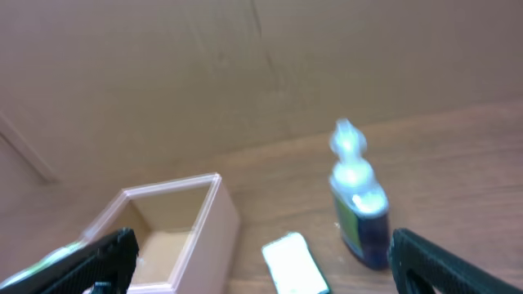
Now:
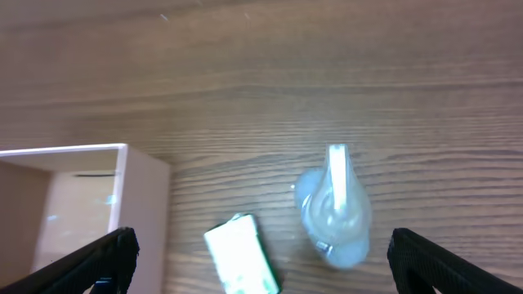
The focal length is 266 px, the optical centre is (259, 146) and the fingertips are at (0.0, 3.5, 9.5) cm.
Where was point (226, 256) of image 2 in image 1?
[281, 263]
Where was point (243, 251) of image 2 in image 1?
[295, 258]
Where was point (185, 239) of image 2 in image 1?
[245, 269]
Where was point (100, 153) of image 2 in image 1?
[195, 192]
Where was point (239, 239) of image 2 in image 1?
[292, 250]
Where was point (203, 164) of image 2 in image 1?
[265, 218]
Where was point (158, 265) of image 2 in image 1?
[219, 288]
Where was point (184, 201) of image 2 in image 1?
[247, 243]
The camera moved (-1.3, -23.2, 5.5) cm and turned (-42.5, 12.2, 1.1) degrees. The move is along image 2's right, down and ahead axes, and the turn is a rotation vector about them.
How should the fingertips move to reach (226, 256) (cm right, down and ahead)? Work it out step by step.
Match in image 1: (281, 263)
Lens distortion: small
Corrected for the turn = (281, 263) rotated by (42.5, -12.2, -1.1) degrees = (222, 55)
Disparity in y = 55 - 256 = -201 px
Pixels from centre = 55 - 146 = -91 px
Depth = (focal length * move down - pixels from centre * move ahead) / disparity = (266 * (-23.2) - (-91) * 5.5) / (-201) = (-6171.2 - (-500.5)) / (-201) = -5670.7 / (-201) = 28.2 cm
Right of the camera = (x - centre x) * depth / focal length = (226 - 259) * 28.2 / 266 = -3.5 cm
Down from the camera = (y - centre y) * depth / focal length = (256 - 146) * 28.2 / 266 = 11.7 cm
Offset = (right, down, depth) - fingertips = (-3.5, 11.7, 28.2) - (0.0, 3.5, 9.5) = (-3.5, 8.2, 18.7) cm
If I closed now, would that point be between the fingertips? no
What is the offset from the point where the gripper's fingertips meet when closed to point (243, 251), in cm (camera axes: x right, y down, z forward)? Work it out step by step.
Match in image 1: (295, 258)
Lens distortion: small
Corrected for the turn = (295, 258) rotated by (42.5, -12.2, -1.1) degrees = (235, 50)
Disparity in y = 50 - 251 = -201 px
Pixels from centre = 50 - 146 = -96 px
Depth = (focal length * move down - pixels from centre * move ahead) / disparity = (266 * (-23.2) - (-96) * 5.5) / (-201) = (-6171.2 - (-528)) / (-201) = -5643.2 / (-201) = 28.1 cm
Right of the camera ~ -1.7 cm
Down from the camera ~ 11.3 cm
Offset = (right, down, depth) - fingertips = (-1.7, 11.3, 28.1) - (0.0, 3.5, 9.5) = (-1.7, 7.8, 18.6) cm
If I closed now, would that point be between the fingertips? no
